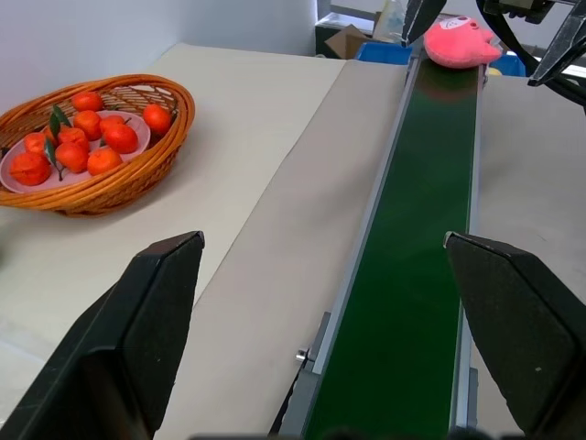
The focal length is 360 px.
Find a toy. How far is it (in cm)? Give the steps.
Location: (456, 43)
Edge pixels: (455, 18), (467, 67)
Span in pixels = sqrt((467 - 455)^2 + (67 - 18)^2) = 50 px
True span ≈ 6.9 cm
Depth = focal length * true span / span in pixels = 360 * 6.9 / 50 = 49.7 cm
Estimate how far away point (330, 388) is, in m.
0.210
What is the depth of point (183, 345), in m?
0.085
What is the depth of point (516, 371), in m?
0.072
